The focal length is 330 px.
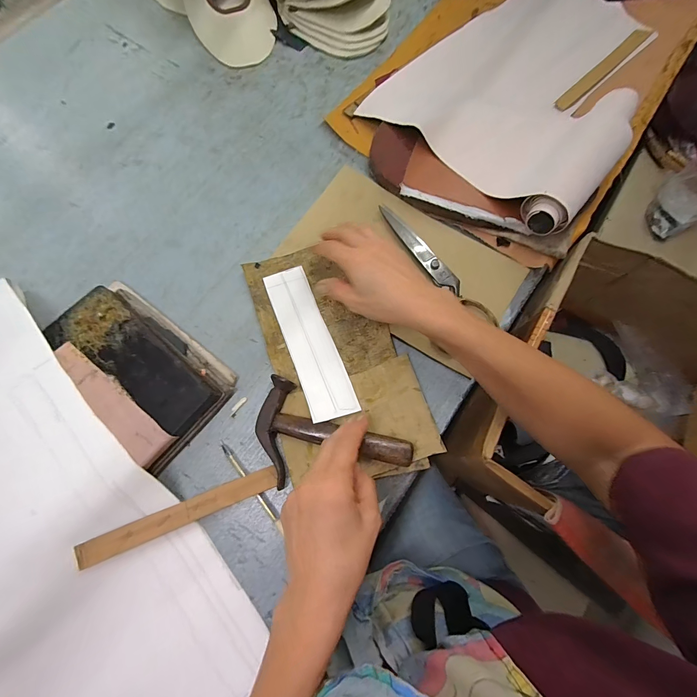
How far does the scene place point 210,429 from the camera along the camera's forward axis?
0.382 metres

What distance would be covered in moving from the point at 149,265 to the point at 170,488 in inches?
11.23

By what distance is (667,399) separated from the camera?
541mm

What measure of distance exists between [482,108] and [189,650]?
0.777 metres

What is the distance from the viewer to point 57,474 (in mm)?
323

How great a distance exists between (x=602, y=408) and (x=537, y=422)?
0.051 m

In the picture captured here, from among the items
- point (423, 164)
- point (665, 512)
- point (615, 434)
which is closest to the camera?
point (665, 512)

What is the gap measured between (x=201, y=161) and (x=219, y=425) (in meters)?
0.392

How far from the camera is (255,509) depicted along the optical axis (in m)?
0.362

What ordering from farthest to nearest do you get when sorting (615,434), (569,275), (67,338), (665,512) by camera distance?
(569,275)
(67,338)
(615,434)
(665,512)

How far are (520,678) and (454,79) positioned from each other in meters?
0.707

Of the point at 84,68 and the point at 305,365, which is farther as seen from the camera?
the point at 84,68

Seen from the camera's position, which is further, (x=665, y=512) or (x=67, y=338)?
(x=67, y=338)

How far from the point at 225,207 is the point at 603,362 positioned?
64.0 cm

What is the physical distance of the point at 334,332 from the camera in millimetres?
410

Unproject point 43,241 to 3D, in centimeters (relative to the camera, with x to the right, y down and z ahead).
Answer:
(-41.1, -14.4, 44.7)

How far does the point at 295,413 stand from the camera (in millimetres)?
374

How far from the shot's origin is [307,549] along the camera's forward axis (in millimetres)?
252

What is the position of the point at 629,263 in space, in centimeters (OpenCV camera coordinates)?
(38.5, -11.7, 45.5)

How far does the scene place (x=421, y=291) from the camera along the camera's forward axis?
0.320 meters

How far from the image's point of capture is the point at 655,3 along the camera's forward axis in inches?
24.25

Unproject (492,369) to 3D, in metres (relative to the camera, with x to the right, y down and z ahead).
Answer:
(0.134, 0.020, 0.310)

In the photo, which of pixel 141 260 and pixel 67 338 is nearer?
pixel 67 338
